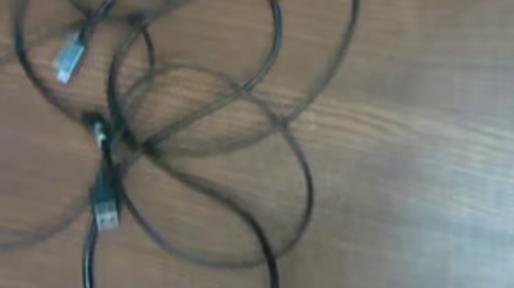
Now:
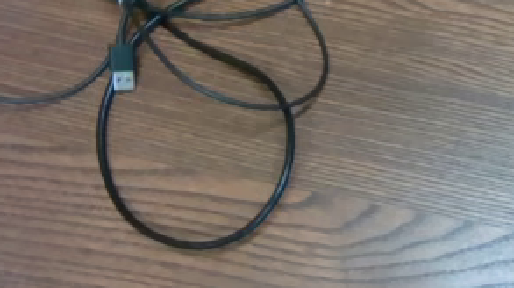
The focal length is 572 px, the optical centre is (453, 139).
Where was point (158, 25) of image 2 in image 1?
[140, 156]
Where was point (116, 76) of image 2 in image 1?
[99, 215]
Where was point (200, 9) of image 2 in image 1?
[183, 136]
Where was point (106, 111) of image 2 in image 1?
[91, 250]
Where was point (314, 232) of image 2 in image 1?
out of view
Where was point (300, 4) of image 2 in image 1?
[285, 130]
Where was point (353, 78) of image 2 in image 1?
[338, 211]
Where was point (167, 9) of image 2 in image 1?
[149, 140]
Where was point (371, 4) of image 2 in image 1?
[356, 128]
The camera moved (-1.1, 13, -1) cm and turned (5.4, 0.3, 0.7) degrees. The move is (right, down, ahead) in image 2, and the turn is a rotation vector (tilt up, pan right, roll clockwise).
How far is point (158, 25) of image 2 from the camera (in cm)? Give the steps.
In image 1: (140, 156)
Lens distortion: small
Without the rotation = (140, 156) rotated by (-5.4, -0.3, -0.7) degrees = (134, 214)
Shift in y = 214 - 25 = 189 px
Pixels from centre = 214 - 139 = 75 px
Depth = (focal length * move down - pixels from centre * move ahead) / shift = (572 * 13 - 75 * (-1)) / 189 = (7436 - (-75)) / 189 = 7511 / 189 = 39.7 cm
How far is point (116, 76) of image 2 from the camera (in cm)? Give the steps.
In image 1: (99, 215)
Lens distortion: small
Without the rotation = (99, 215) rotated by (-5.4, -0.3, -0.7) degrees = (90, 276)
Shift in y = 276 - 76 = 200 px
Pixels from centre = 276 - 139 = 137 px
Depth = (focal length * move down - pixels from centre * move ahead) / shift = (572 * 13 - 137 * (-1)) / 200 = (7436 - (-137)) / 200 = 7573 / 200 = 37.9 cm
